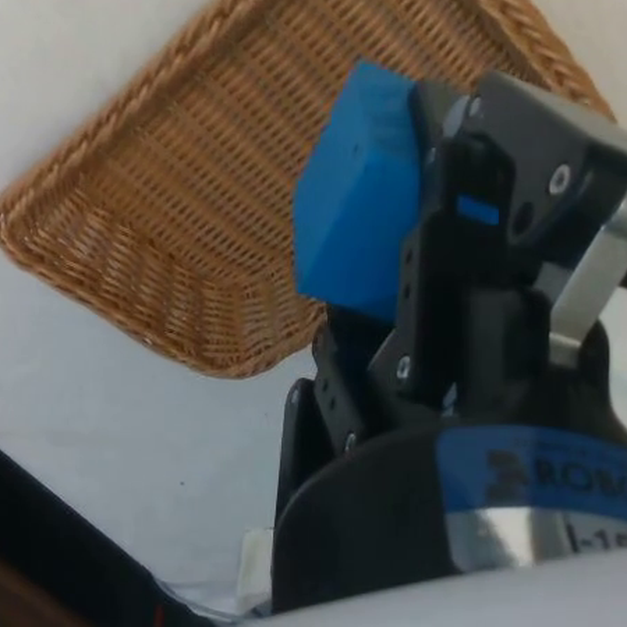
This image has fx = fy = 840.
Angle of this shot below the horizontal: 45°
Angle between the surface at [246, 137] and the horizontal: 1°
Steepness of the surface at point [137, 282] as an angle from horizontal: 68°
